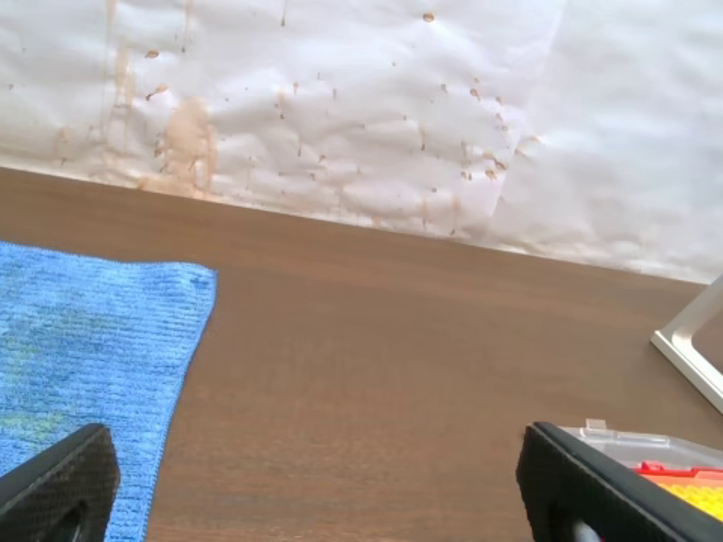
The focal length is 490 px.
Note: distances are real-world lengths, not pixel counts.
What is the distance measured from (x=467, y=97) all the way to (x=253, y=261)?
0.992 ft

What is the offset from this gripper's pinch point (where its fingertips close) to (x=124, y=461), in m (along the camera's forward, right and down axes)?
(0.156, -0.118, 0.068)

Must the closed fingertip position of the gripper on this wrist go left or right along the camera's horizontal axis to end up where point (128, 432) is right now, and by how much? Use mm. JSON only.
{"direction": "left", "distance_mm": 124}

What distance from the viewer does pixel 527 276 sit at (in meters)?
0.60

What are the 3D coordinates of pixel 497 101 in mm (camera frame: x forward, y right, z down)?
(568, 151, -190)

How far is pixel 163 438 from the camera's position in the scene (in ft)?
0.89

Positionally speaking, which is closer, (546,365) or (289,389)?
(289,389)

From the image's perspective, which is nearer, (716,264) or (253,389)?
(253,389)

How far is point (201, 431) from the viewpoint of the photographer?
0.29 metres

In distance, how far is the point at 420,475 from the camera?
30.7cm

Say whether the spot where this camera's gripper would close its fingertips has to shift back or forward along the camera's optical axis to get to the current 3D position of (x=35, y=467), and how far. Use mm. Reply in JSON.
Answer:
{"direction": "back", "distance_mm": 23}

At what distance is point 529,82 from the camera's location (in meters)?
0.56

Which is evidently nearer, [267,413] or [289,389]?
[267,413]

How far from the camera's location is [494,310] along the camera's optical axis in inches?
20.10

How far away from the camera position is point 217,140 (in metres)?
0.54

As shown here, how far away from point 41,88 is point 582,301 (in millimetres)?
641

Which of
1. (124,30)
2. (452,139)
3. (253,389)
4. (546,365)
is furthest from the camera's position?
(452,139)

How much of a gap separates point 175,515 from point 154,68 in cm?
44.9

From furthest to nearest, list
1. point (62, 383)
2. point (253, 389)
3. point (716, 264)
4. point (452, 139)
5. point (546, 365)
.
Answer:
1. point (716, 264)
2. point (452, 139)
3. point (546, 365)
4. point (253, 389)
5. point (62, 383)

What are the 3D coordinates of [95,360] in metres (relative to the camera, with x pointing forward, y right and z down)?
(0.308, -0.178, 0.060)

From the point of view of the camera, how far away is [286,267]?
48.3 cm

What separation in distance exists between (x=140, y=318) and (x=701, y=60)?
2.104 feet

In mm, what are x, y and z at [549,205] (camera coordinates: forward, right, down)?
(635, 230, -81)

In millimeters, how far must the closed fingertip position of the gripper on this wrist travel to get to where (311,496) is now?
200

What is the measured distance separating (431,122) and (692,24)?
0.29 meters

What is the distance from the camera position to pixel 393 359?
40.1 centimetres

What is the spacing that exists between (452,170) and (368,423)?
1.186 feet
